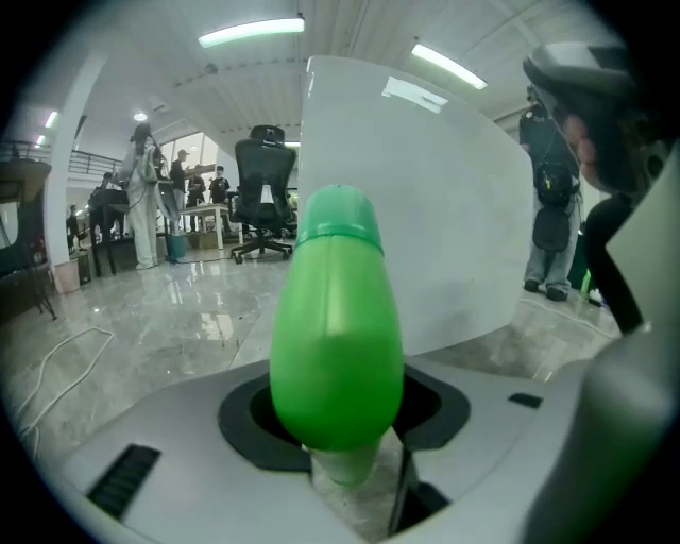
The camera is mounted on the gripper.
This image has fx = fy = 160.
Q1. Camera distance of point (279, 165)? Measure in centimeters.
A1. 116.4cm

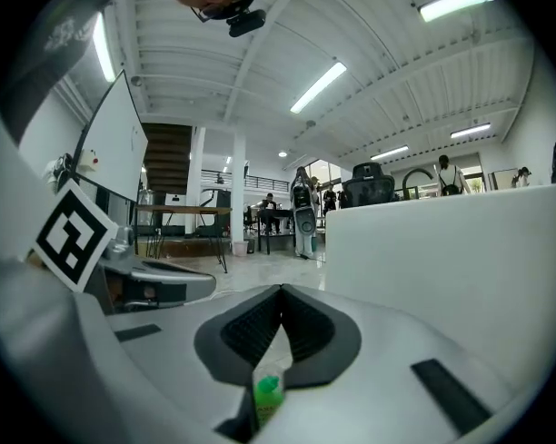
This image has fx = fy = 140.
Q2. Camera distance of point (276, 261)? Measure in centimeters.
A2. 209.6cm

